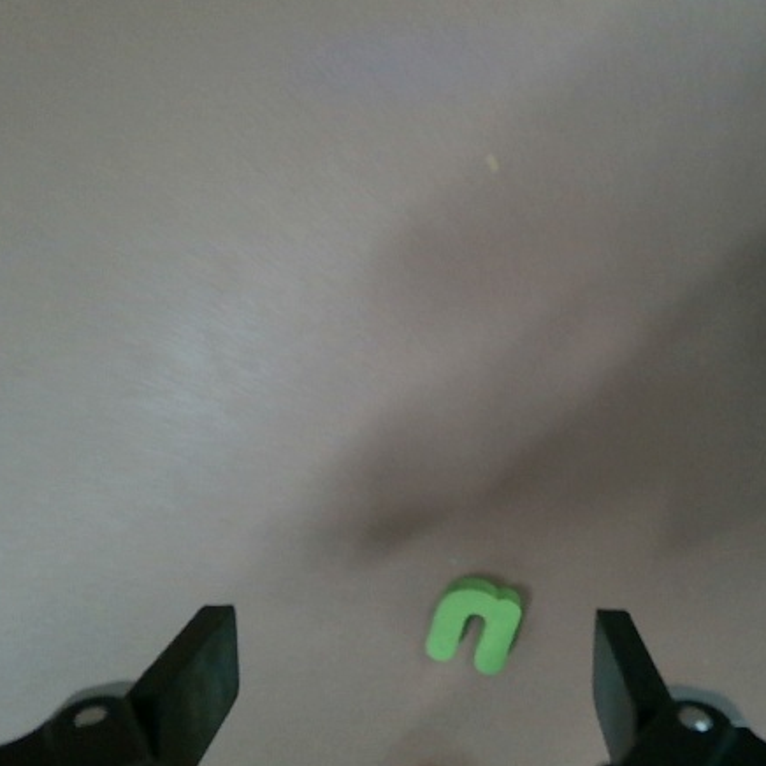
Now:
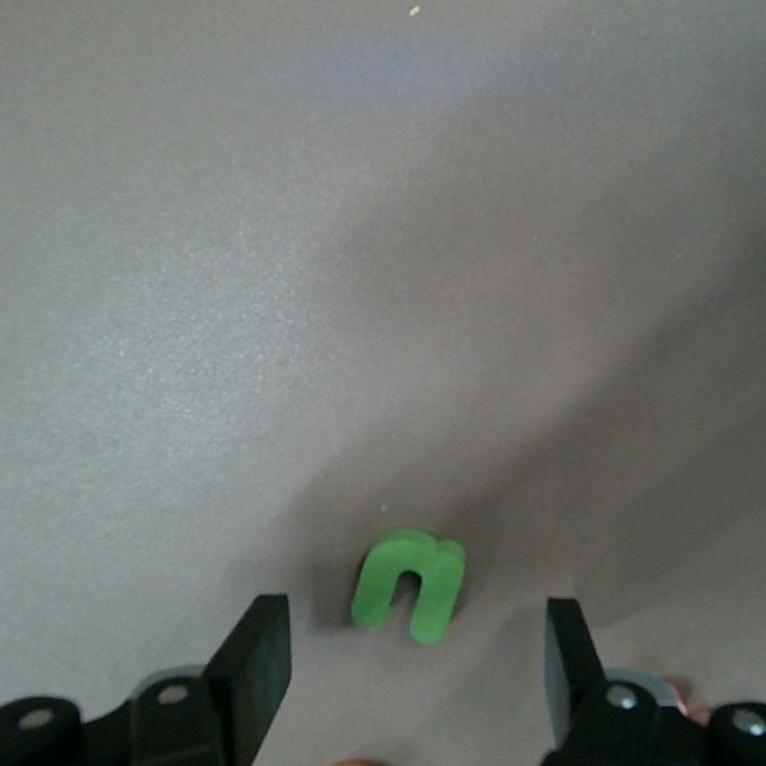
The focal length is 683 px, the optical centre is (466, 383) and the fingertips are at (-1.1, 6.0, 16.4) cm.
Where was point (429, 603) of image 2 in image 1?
[491, 641]
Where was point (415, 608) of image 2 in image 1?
[479, 644]
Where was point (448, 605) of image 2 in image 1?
[507, 642]
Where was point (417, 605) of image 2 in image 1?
[480, 642]
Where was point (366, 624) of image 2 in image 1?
[438, 656]
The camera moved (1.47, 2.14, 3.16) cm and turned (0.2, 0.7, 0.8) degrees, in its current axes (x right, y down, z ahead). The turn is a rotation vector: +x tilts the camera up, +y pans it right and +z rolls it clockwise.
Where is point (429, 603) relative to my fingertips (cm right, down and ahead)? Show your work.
In image 1: (491, 641)
Lens distortion: small
Without the rotation = (491, 641) rotated by (-0.2, -0.7, -0.8) degrees = (486, 643)
Disparity in x = 486 - 429 = 57 px
Pixels from centre = 486 - 466 = 20 px
Depth = (focal length · move right - pixels from centre · move ahead) / disparity = (683 · 1.47 - 20 · 3.16) / 57 = (1004.01 - 63.2) / 57 = 940.81 / 57 = 16.5 cm
Right of the camera = (x - centre x) · depth / focal length = (429 - 466) · 16.5 / 683 = -0.9 cm
Down from the camera = (y - centre y) · depth / focal length = (603 - 383) · 16.5 / 683 = 5.3 cm
From the fingertips = (right, down, depth) - fingertips = (-0.9, 5.3, 16.5) - (-1.1, 6.0, 16.4) = (0.2, -0.7, 0.1) cm
Between the fingers? yes
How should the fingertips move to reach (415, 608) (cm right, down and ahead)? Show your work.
In image 1: (479, 644)
Lens distortion: small
Without the rotation = (479, 644) rotated by (-0.2, -0.7, -0.8) degrees = (474, 647)
Disparity in x = 474 - 415 = 59 px
Pixels from centre = 474 - 466 = 8 px
Depth = (focal length · move right - pixels from centre · move ahead) / disparity = (683 · 1.47 - 8 · 3.16) / 59 = (1004.01 - 25.28) / 59 = 978.73 / 59 = 16.6 cm
Right of the camera = (x - centre x) · depth / focal length = (415 - 466) · 16.6 / 683 = -1.2 cm
Down from the camera = (y - centre y) · depth / focal length = (608 - 383) · 16.6 / 683 = 5.5 cm
From the fingertips = (right, down, depth) - fingertips = (-1.2, 5.5, 16.6) - (-1.1, 6.0, 16.4) = (-0.1, -0.5, 0.2) cm
Between the fingers? yes
